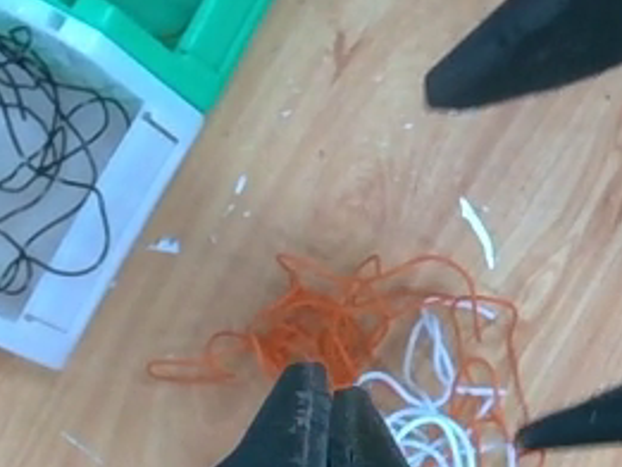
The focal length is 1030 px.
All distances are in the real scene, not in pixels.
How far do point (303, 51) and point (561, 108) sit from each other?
11.9cm

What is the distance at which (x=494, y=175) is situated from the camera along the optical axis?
1.509 feet

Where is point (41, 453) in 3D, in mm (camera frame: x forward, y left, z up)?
(439, 115, -94)

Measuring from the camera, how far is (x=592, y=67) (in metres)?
0.21

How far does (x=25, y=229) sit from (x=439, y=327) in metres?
0.18

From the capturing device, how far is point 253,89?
46.3cm

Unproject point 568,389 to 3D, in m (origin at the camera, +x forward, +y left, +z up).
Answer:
(0.448, -0.113, -0.069)

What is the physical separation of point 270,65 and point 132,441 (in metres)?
0.18

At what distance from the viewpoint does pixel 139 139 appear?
41.4 centimetres

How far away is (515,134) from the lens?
1.518ft

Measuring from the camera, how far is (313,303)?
449 millimetres

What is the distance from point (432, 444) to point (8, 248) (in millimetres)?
201

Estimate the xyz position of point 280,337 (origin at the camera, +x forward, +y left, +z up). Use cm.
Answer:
(44.7, 1.3, -4.5)

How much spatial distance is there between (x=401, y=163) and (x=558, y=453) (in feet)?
0.48

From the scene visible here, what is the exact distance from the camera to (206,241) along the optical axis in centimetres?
45.3

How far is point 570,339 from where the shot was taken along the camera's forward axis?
1.478ft

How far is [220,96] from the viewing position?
0.46 m

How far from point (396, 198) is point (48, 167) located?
153 millimetres
